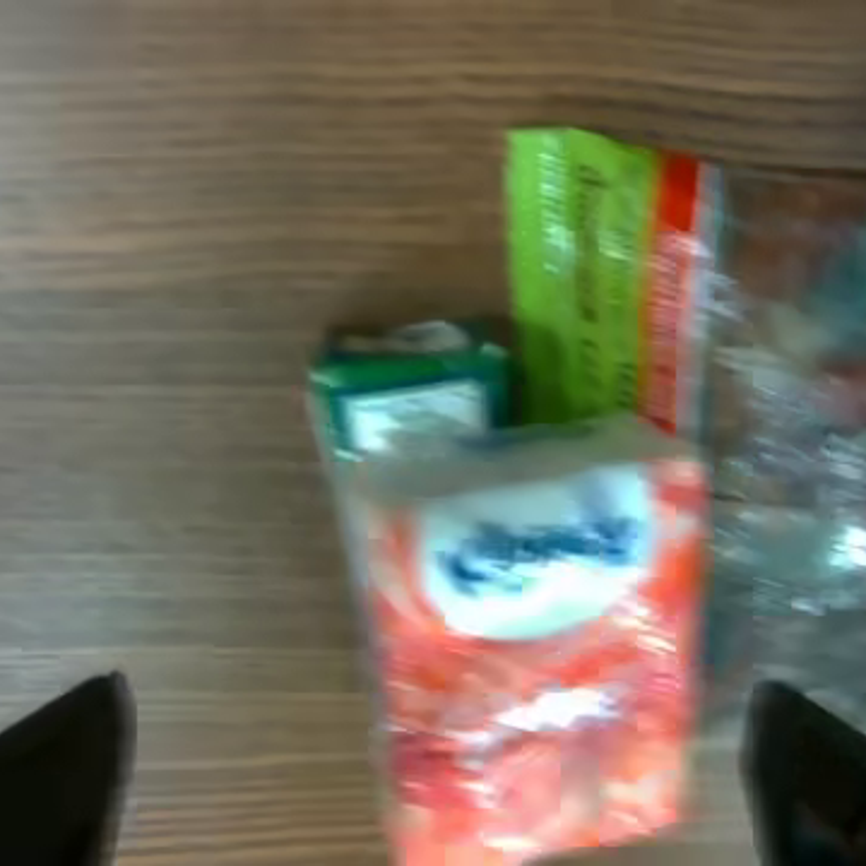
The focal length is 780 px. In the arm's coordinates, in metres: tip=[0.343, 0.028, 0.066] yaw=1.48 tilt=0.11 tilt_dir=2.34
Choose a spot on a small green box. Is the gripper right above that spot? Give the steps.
Small green box: pixel (407, 383)
Where the gripper would land: (427, 621)
Gap right in the picture ≈ -0.002 m
Gap up in the picture ≈ 0.028 m
Picture right, in the arm's axes = (cos(yaw), sin(yaw)) = (cos(1.48), sin(1.48)) = (0.091, 0.996)
Picture up, in the arm's axes = (-sin(yaw), cos(yaw)) = (-0.996, 0.091)
Move = gap right × picture right + gap up × picture up = -0.002 × (0.091, 0.996) + 0.028 × (-0.996, 0.091) = (-0.028, 0.001) m
New position = tip + move = (0.343, 0.028) + (-0.028, 0.001) = (0.315, 0.029) m
Distance to move = √((-0.028)² + 0.001²) = 0.028 m
Lined up (within 0.02 m)? 0.028 ≥ 0.02, so no
